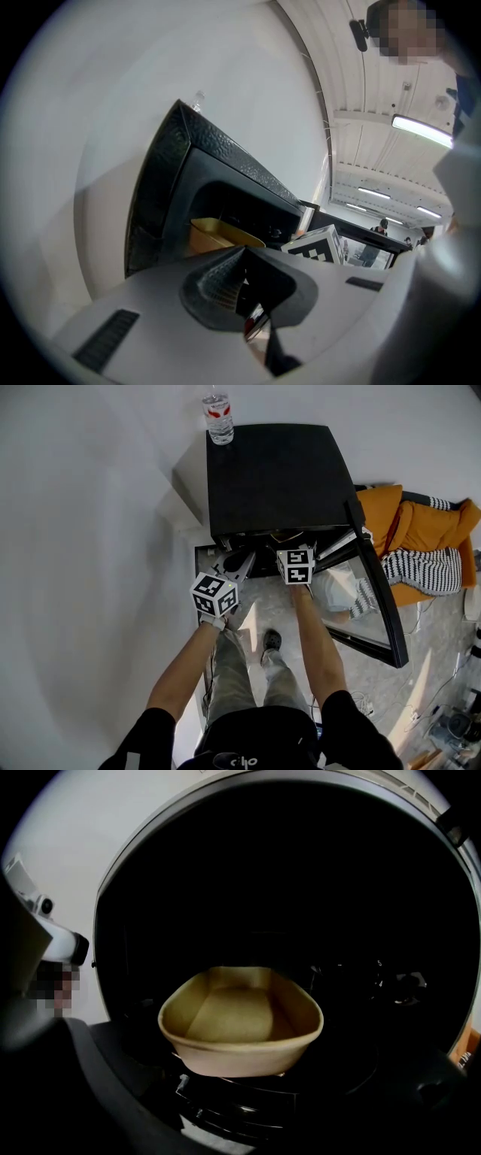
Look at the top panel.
Camera-wise, the spot at (255, 170) or the spot at (305, 214), which is closer?
the spot at (255, 170)
Could you estimate how far the container located at (214, 232) is from the camera?
29.8 centimeters
How far apart are the spot at (305, 214) and the container located at (214, 232) in real space, point to point?
26.8 centimeters
Where along the depth axis is the spot at (320, 214), counting from the camera?
28.0 centimeters
Please compute the straight-line distance between the spot at (192, 180) and the spot at (320, 214).
33.7 centimeters
I'm trying to figure out if the spot at (301, 95) or the spot at (192, 180) is closer to the camera. Which?
the spot at (192, 180)
Distance of the spot at (262, 183) from camera < 6.2 centimeters?
no
